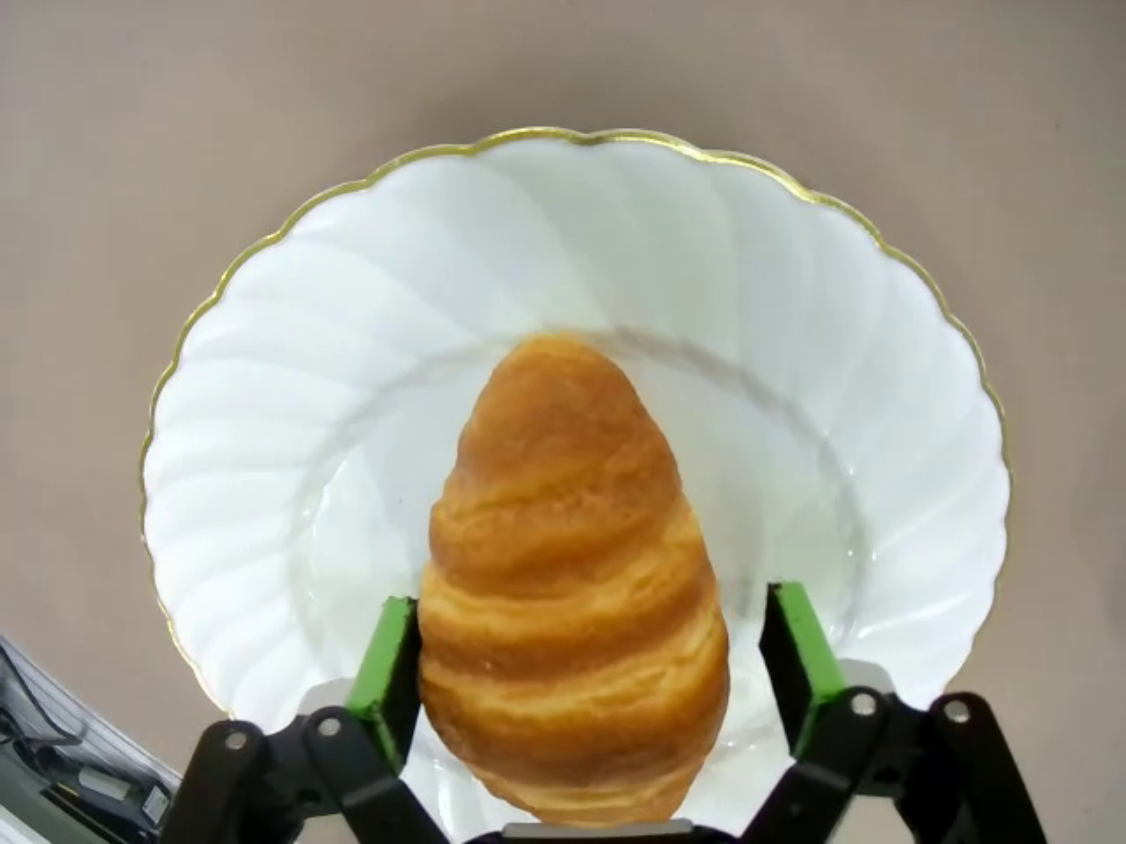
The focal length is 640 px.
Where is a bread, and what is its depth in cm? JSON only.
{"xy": [574, 581], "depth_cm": 10.7}
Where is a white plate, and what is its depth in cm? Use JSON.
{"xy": [263, 352], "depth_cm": 11.9}
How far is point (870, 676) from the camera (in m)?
0.101
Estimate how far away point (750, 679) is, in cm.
15.8
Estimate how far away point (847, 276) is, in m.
0.108
